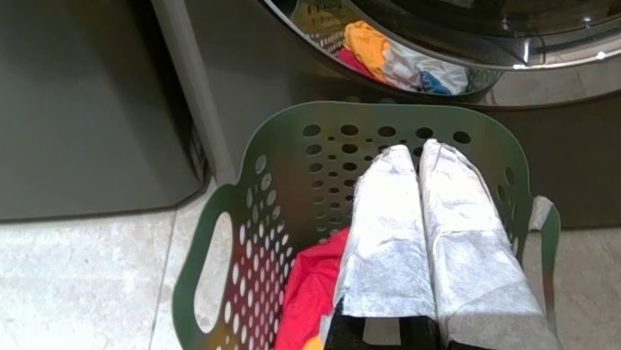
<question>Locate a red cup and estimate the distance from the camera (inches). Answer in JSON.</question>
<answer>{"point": null, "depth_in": null}</answer>
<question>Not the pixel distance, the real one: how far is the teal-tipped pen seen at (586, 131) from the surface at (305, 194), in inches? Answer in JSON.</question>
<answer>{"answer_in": null}</answer>
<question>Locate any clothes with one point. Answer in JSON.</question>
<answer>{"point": [308, 291]}</answer>
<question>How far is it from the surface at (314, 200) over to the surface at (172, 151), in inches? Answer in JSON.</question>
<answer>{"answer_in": 8.4}</answer>
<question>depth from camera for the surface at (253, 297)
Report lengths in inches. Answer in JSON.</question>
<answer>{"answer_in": 22.5}</answer>
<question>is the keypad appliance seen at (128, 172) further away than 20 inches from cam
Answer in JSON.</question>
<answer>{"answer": null}</answer>
